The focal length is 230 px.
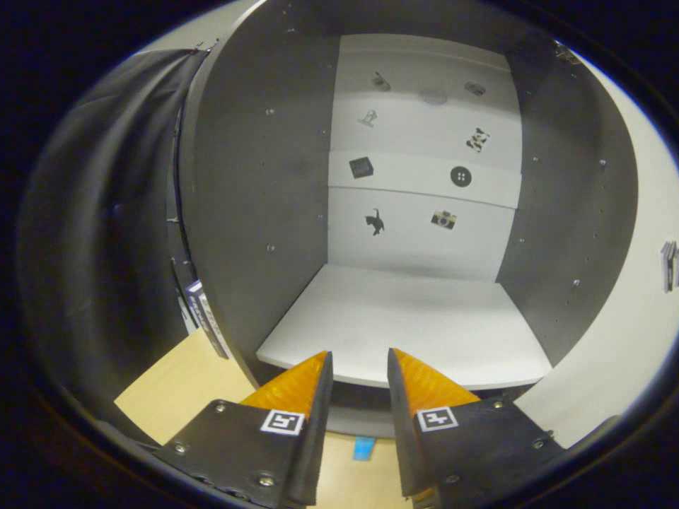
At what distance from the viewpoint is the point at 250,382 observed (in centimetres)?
22.8

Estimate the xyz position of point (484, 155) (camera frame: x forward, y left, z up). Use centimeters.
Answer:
(33.2, -26.0, 21.5)

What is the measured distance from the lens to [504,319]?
263 mm

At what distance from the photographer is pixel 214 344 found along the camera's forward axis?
526 millimetres

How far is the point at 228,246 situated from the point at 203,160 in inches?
3.29

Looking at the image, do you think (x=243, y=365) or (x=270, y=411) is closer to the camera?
(x=270, y=411)

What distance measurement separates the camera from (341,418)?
0.297 metres

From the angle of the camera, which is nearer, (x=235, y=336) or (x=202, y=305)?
(x=235, y=336)

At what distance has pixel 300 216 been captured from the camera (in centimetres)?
31.6

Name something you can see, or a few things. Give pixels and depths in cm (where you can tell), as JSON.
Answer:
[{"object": "pale wooden tabletop", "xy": [179, 389]}, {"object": "black cloth wall", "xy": [93, 234]}, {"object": "cabinet", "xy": [256, 177], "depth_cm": 20.4}]

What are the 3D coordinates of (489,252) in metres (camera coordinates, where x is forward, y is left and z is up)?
(0.386, -0.292, 0.008)

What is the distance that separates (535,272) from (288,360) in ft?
1.190

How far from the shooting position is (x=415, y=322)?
0.898ft

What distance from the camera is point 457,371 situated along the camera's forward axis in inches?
7.42

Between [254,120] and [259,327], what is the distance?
24.1 centimetres

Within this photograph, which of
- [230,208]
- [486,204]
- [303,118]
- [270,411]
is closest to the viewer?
[270,411]

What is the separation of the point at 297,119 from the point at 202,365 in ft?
2.257

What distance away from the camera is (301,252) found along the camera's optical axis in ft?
1.087
